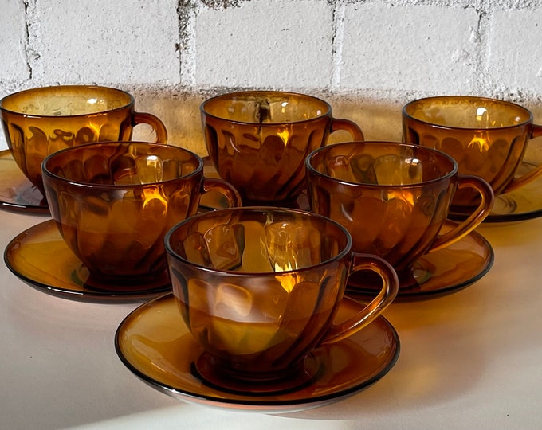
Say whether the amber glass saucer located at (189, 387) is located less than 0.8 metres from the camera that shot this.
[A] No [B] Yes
[B]
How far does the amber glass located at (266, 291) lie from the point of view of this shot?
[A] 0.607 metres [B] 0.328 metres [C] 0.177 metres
[A]
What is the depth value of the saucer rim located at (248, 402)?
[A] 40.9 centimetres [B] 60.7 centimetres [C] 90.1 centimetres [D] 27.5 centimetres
[B]
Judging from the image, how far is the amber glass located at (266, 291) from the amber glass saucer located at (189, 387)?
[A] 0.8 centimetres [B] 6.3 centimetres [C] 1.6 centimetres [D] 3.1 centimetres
[B]
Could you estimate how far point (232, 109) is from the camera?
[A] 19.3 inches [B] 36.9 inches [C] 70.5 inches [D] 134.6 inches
[B]
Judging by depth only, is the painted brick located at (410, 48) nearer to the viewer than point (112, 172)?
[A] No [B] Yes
[A]
